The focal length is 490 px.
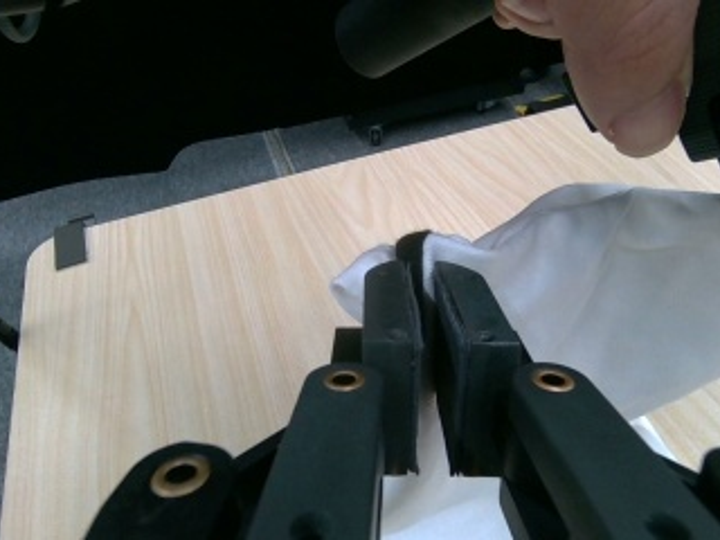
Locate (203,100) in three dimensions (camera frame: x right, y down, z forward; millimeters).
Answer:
(-373, -406, 1175)

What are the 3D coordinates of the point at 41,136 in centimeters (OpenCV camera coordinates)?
(-70.8, -29.8, 109.7)

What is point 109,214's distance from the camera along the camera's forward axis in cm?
134.4

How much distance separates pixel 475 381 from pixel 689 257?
10.0cm

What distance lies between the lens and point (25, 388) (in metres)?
0.289

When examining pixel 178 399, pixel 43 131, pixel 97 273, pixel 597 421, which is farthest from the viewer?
pixel 43 131

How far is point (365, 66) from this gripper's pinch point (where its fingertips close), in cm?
8.4

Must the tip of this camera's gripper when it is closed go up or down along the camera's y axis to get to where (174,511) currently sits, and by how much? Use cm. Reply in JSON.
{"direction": "down", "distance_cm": 1.7}

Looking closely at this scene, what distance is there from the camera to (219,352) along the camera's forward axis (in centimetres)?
29.9

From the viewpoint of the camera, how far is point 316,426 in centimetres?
6.2

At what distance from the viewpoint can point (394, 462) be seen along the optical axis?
0.078m

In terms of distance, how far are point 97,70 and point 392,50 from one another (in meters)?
1.112

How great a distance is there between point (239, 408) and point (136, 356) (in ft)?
0.253

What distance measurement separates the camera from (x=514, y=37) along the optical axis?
141.4 centimetres

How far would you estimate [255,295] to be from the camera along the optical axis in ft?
1.072

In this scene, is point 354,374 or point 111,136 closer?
point 354,374

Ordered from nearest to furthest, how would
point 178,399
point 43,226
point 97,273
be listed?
1. point 178,399
2. point 97,273
3. point 43,226

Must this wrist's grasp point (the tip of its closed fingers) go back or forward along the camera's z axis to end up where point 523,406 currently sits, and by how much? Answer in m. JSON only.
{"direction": "back", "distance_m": 0.046}

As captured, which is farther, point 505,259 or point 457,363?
point 505,259

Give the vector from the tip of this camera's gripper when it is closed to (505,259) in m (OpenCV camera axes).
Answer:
(0.034, -0.012, 0.039)

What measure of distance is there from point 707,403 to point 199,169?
1403mm

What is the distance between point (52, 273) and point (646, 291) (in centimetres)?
36.4

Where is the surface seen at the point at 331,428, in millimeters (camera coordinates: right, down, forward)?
(-3, 20, 61)

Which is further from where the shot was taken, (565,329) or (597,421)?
(565,329)

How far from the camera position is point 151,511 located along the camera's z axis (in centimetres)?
5.2

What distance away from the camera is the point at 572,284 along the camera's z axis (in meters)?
0.147

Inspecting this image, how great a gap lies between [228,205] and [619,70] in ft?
1.114
